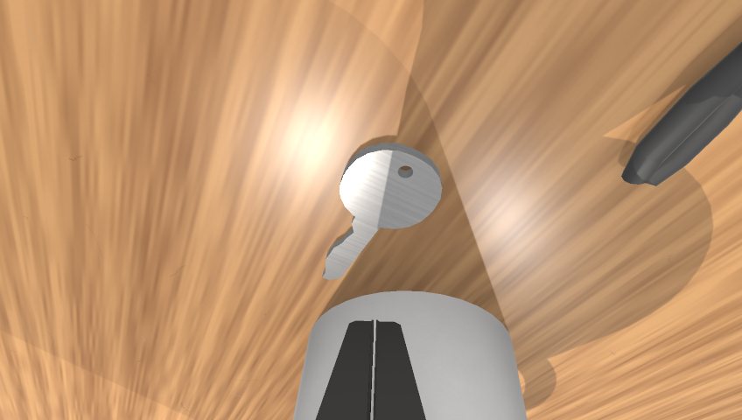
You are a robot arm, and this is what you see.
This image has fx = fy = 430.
> What is the current distance between the fingertips and the key seen at (382, 198) (m)? Round it. Just the number.
0.04
> How far forward of the tool tip is pixel (40, 4), along the tool axis (m)? Round it. Just the number.
0.03
> How far forward along the approach axis does pixel (44, 324) sit relative to the gripper's fingertips (m)? Round it. Just the number.
0.03
> For this image, determine the depth of pixel (476, 42). (Unit: m) Round it. Just the number.
0.09
